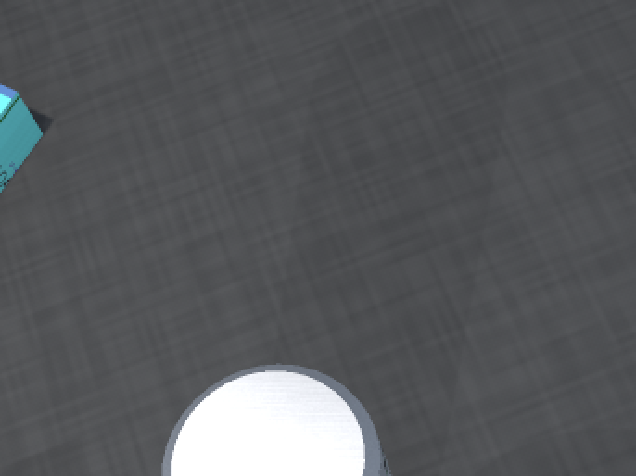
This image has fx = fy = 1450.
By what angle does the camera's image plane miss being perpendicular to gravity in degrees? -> 31
